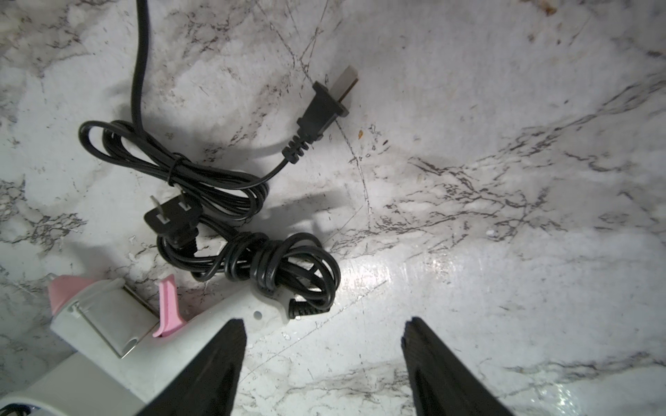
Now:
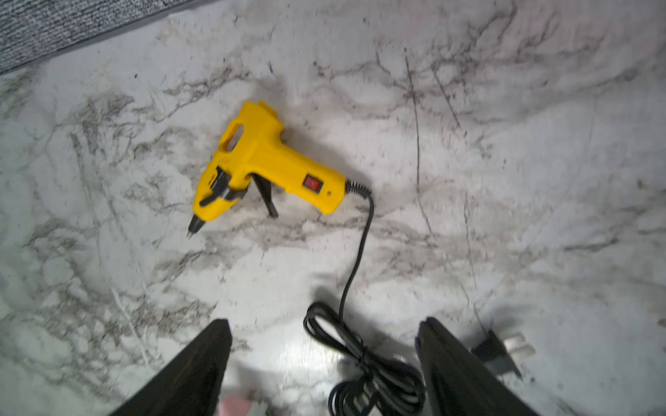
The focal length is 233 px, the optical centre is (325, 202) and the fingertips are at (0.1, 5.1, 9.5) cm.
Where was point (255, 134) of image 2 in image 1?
out of view
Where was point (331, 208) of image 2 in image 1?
out of view
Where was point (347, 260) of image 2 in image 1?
[137, 51]
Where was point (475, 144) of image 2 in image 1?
out of view
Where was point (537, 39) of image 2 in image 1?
out of view
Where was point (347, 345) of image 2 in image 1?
[157, 162]
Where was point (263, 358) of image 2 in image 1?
[102, 229]
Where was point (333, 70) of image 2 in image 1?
out of view
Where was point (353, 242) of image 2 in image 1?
[134, 17]
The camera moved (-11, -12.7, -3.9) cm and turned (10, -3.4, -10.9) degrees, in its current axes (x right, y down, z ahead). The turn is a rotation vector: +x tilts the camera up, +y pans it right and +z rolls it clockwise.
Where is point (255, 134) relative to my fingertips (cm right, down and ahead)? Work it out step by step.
Match in image 1: out of view, so can't triangulate
Estimated depth ≈ 18.4 cm
Right of the camera ≈ -5.5 cm
Down from the camera ≈ -5.0 cm
Offset = (right, down, depth) - fingertips = (-5.5, -5.0, 18.4) - (0.1, 5.1, 9.5) = (-5.6, -10.1, 8.9) cm
Between the fingers? no
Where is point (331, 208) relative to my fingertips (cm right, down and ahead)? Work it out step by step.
Match in image 1: out of view, so can't triangulate
Estimated depth ≈ 18.1 cm
Right of the camera = (x - centre x) · depth / focal length = (331 - 325) · 18.1 / 233 = 0.5 cm
Down from the camera = (y - centre y) · depth / focal length = (208 - 202) · 18.1 / 233 = 0.5 cm
Offset = (right, down, depth) - fingertips = (0.5, 0.5, 18.1) - (0.1, 5.1, 9.5) = (0.4, -4.6, 8.6) cm
Between the fingers? no
